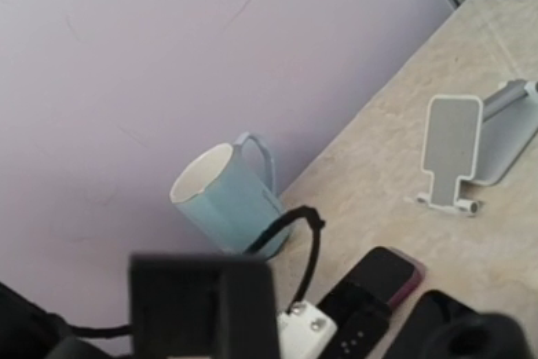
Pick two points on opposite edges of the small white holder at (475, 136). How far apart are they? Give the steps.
Actual span ≈ 8.5 cm
Edges: (430, 106), (511, 165)
Span in pixels = sqrt((511 - 430)^2 + (165 - 106)^2) = 100 px
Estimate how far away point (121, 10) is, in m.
0.74
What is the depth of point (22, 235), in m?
0.77
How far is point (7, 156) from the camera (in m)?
0.74
